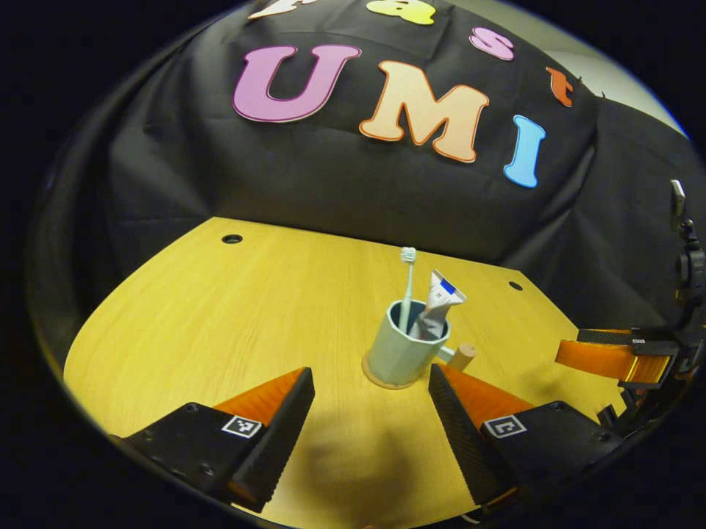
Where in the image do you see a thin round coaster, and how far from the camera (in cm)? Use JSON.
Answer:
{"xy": [383, 384], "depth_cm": 25.7}

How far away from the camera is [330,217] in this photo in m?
0.645

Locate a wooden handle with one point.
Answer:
(463, 356)

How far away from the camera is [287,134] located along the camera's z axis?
491mm

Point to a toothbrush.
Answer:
(406, 314)

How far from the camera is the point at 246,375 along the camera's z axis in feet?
0.755

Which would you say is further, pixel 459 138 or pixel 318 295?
pixel 459 138

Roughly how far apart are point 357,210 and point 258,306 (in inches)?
16.25

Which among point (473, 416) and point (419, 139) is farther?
point (419, 139)

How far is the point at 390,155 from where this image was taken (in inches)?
21.71

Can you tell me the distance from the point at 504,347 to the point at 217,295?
0.534m

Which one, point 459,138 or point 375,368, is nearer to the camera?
point 375,368

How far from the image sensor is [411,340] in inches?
8.33

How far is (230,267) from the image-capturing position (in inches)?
16.52

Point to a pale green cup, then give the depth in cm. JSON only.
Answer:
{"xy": [401, 356], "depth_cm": 22.8}

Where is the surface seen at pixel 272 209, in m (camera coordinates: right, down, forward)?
(-0.226, -0.174, 0.613)

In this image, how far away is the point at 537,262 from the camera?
2.457ft

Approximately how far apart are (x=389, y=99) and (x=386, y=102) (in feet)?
0.045

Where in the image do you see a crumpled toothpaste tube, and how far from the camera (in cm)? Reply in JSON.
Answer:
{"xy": [440, 305], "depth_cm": 20.0}

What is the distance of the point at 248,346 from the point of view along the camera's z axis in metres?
0.272

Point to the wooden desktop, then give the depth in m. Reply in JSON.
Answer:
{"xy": [235, 323], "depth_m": 0.301}

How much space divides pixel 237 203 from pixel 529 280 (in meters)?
1.073

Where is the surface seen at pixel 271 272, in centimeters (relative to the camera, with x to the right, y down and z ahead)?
(-16.0, 1.7, 44.5)
